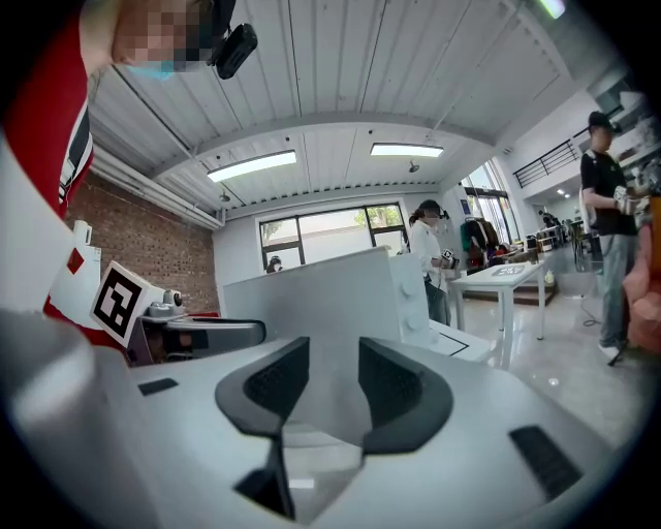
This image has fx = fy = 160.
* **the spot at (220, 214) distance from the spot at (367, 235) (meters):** 3.46
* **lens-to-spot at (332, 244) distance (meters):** 3.56
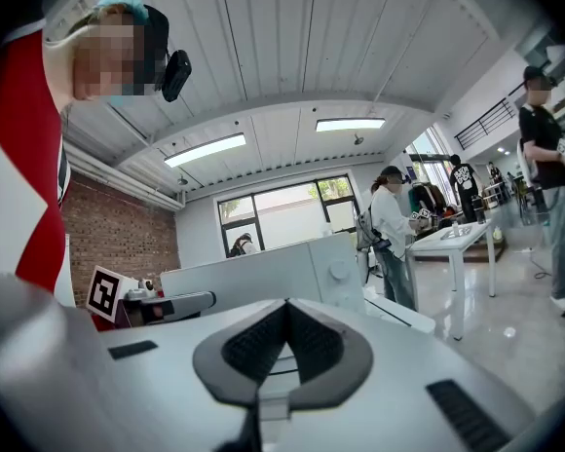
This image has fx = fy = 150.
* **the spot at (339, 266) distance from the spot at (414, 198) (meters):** 4.42
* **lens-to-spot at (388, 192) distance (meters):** 1.07
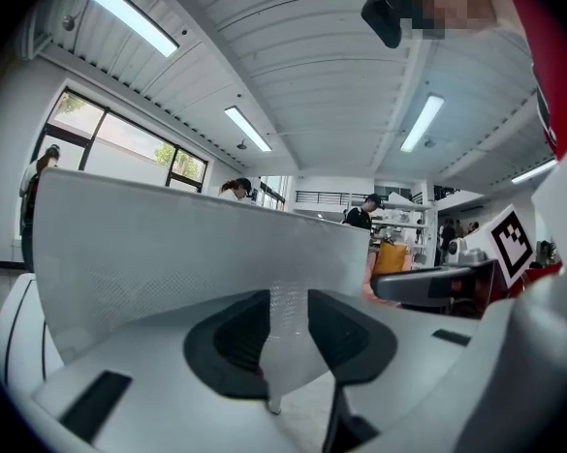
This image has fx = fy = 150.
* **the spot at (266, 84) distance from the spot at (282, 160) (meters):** 2.29
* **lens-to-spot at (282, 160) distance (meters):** 3.74
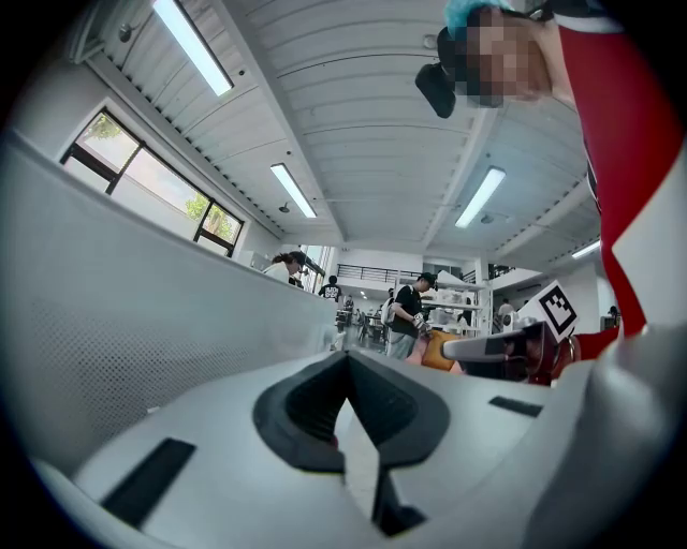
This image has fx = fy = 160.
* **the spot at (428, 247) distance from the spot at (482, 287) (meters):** 1.52
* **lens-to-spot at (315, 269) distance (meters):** 4.83
